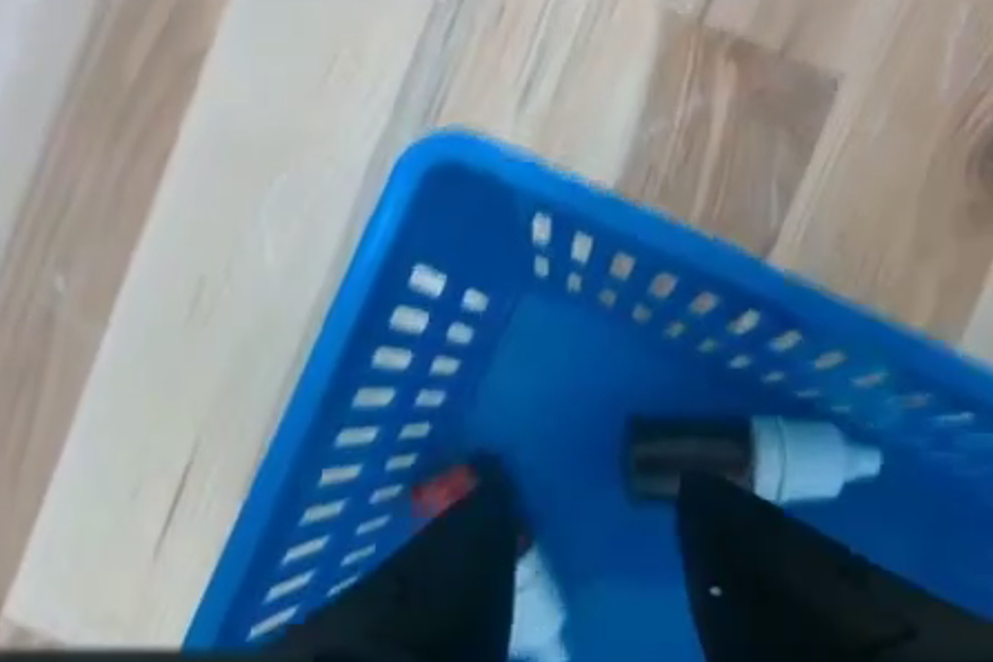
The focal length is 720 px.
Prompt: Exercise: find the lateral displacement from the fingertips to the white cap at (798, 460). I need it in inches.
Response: right: 1.6

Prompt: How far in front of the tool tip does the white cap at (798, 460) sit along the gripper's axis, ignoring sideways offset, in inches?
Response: 1.1

